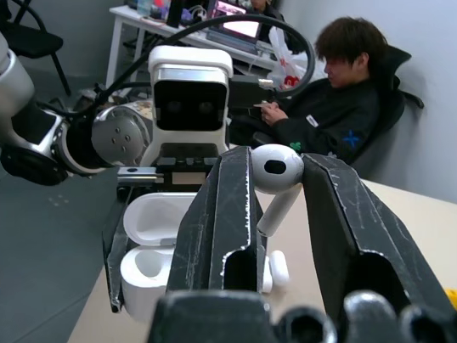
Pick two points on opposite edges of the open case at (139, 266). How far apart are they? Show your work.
Actual size ~ 4.7 cm
Edges: (126, 309), (163, 192)
Size in the image = sqrt((163 - 126)**2 + (309 - 192)**2) = 123 px
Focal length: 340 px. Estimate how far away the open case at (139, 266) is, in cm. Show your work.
Depth = focal length * actual size / size in the image = 340 * 4.7 / 123 = 13.0 cm
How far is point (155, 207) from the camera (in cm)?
14.1
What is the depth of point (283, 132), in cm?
104.6
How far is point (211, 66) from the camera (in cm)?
18.4
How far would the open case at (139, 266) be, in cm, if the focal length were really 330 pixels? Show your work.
Depth = focal length * actual size / size in the image = 330 * 4.7 / 123 = 12.6 cm
